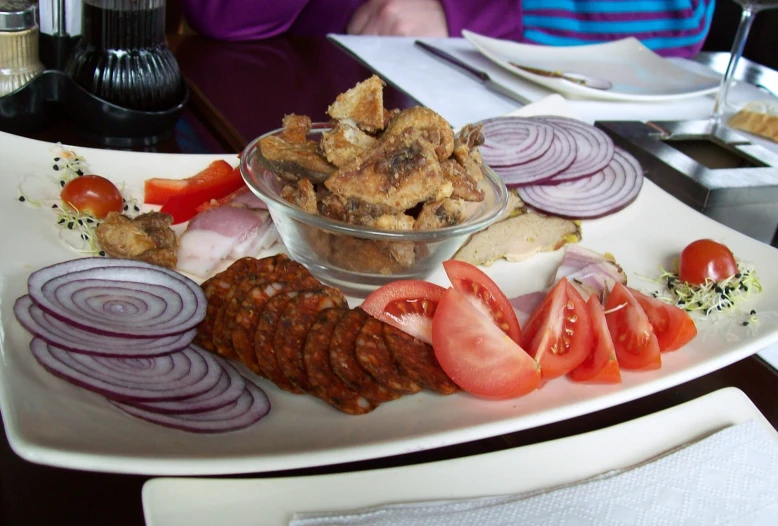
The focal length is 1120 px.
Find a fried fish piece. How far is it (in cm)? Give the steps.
Pixel: (393, 174)
Endpoints: (324, 182), (440, 168)
Size in pixels = √((440 − 324)² + (182 − 168)²) = 117 px
Physical size ≈ 5.2 cm
Depth = focal length × physical size / size in pixels = 1120 × 5.2 / 117 = 49.8 cm
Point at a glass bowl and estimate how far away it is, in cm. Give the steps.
Pixel: (358, 242)
Endpoints: (274, 220), (490, 224)
Size in pixels = √((490 − 274)² + (224 − 220)²) = 216 px
Physical size ≈ 10.0 cm
Depth = focal length × physical size / size in pixels = 1120 × 10.0 / 216 = 51.9 cm
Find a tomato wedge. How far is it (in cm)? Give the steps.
Pixel: (480, 351)
Endpoints: (436, 309), (524, 394)
Size in pixels = √((524 − 436)² + (394 − 309)²) = 122 px
Physical size ≈ 4.9 cm
Depth = focal length × physical size / size in pixels = 1120 × 4.9 / 122 = 45.0 cm
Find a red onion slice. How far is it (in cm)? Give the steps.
Pixel: (134, 372)
Endpoints: (36, 358), (218, 380)
Size in pixels = √((218 − 36)² + (380 − 358)²) = 183 px
Physical size ≈ 7.0 cm
Depth = focal length × physical size / size in pixels = 1120 × 7.0 / 183 = 42.8 cm
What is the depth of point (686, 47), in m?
1.137
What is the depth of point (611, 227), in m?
0.632
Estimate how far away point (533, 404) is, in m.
0.459
